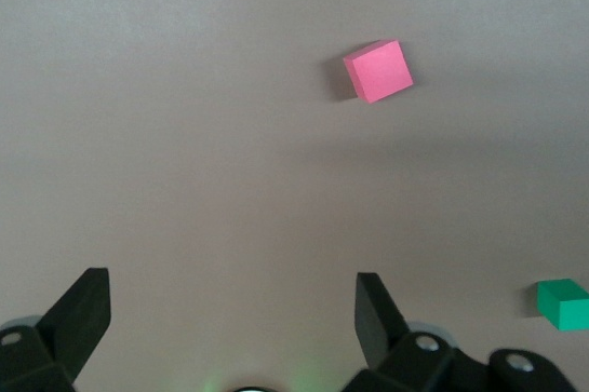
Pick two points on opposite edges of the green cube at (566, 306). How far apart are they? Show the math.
Actual span ~ 7.3 cm
Edge pixels: (566, 279), (566, 329)
Span in the image = 329 - 279 = 50 px
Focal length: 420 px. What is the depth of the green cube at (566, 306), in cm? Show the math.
Depth = focal length * actual span / span in the image = 420 * 7.3 / 50 = 61.3 cm
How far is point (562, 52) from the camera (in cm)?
55.9
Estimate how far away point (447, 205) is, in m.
0.611
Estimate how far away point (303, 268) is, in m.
0.637
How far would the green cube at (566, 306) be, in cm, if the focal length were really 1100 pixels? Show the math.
Depth = focal length * actual span / span in the image = 1100 * 7.3 / 50 = 160.6 cm
